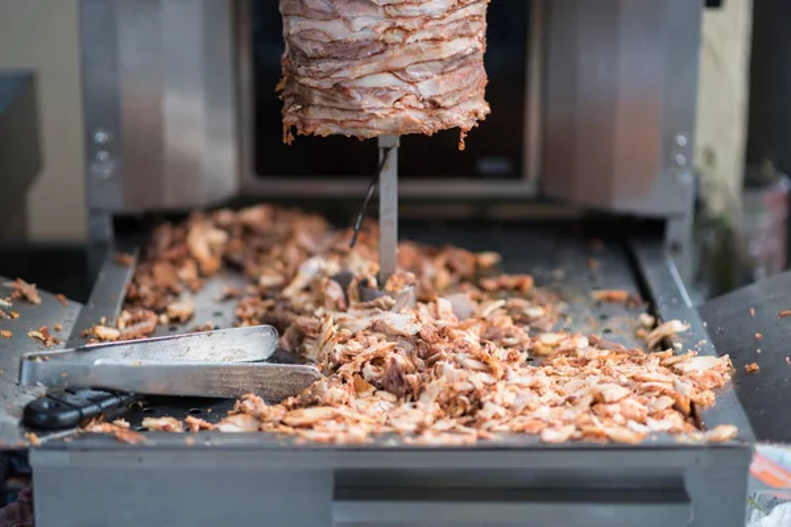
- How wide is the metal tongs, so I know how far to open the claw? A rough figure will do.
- 4 centimeters.
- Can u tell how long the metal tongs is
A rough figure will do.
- 22 centimeters.
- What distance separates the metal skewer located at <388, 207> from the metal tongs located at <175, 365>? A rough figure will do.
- 26 centimeters.
